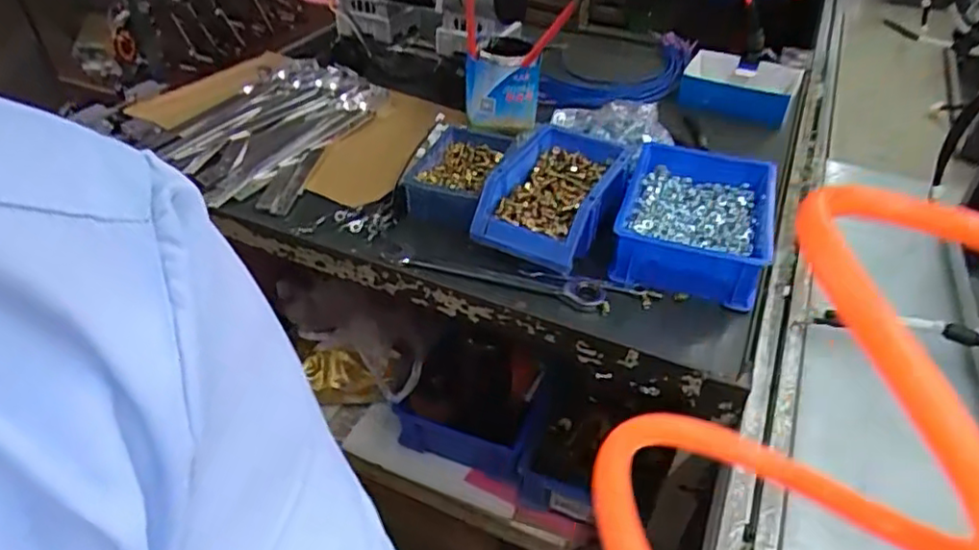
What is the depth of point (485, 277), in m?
0.651
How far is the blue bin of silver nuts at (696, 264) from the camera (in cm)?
67.7
